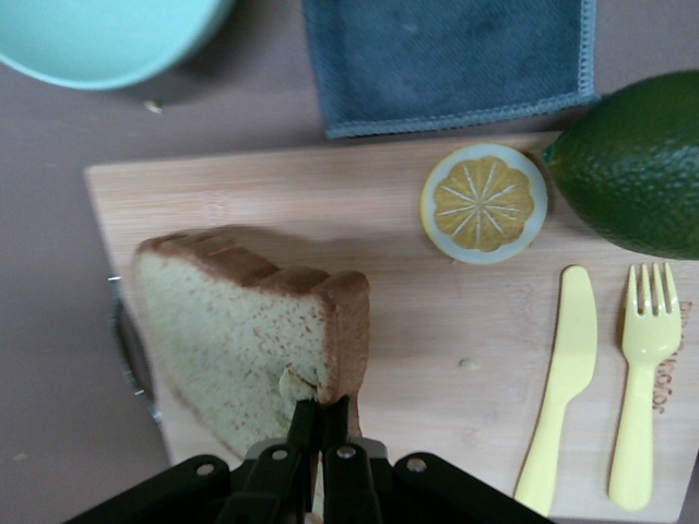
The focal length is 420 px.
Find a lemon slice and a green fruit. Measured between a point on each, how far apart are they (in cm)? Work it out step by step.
Lemon slice: pixel (484, 202), depth ≈ 20.0 cm
Green fruit: pixel (623, 164), depth ≈ 14.0 cm
Offset in the image plane ≈ 2.8 cm
Depth offset = 20.0 − 14.0 = 6.0 cm
Distance = √(offset in the image plane² + depth offset²) = √(2.8² + 6.0²) = 6.6 cm
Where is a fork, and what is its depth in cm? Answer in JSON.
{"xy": [651, 324], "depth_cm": 20.6}
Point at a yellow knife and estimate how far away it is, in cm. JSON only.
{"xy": [573, 357], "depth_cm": 22.5}
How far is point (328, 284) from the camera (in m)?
0.15
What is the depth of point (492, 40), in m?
0.18
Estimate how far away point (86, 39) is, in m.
0.18
